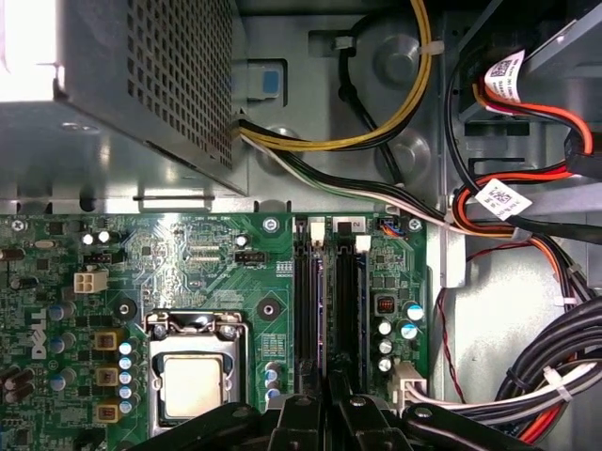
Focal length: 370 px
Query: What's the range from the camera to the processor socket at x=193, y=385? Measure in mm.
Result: 185
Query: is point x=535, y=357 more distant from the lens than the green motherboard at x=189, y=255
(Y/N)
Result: N
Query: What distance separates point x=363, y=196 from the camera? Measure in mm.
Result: 188
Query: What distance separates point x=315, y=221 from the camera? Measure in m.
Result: 0.18
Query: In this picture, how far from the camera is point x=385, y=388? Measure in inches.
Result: 7
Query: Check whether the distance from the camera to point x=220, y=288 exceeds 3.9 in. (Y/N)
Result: Y
